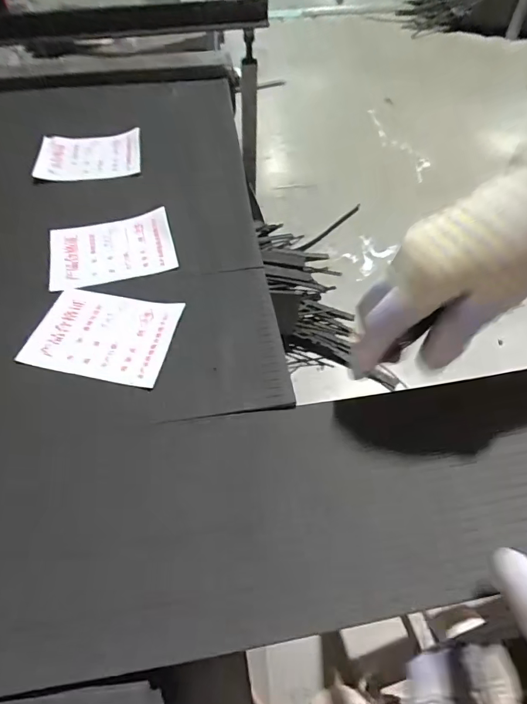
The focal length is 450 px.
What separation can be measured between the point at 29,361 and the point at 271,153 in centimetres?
205.6

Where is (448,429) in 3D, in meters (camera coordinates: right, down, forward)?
(0.124, 0.052, 0.301)

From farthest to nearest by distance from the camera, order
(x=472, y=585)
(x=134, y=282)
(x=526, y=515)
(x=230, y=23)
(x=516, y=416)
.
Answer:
(x=230, y=23) → (x=134, y=282) → (x=516, y=416) → (x=526, y=515) → (x=472, y=585)

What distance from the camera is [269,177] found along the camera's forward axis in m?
2.111

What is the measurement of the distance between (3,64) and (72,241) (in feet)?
1.034

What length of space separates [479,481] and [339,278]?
1.452 m

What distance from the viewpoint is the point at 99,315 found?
34.8 cm

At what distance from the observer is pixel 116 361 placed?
1.057 feet

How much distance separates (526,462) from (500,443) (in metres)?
0.018

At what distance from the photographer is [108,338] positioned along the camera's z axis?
0.335 m

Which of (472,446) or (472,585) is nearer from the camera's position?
(472,585)

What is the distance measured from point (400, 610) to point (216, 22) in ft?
4.849

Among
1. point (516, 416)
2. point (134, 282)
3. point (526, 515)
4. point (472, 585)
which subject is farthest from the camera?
point (134, 282)

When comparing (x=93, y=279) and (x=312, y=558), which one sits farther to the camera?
(x=93, y=279)

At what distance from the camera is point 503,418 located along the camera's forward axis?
0.308 meters

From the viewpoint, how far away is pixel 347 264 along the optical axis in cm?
174.8

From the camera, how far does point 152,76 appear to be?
56.6 cm

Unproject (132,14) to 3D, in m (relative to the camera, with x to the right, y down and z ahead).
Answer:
(-0.379, -0.969, 1.282)

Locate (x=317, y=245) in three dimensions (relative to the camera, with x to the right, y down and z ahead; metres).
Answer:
(0.213, -0.423, 1.766)

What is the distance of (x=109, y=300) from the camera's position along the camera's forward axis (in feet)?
1.163

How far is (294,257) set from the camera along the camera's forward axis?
5.550ft

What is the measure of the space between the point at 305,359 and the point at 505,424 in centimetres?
116.2

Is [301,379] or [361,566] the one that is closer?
[361,566]
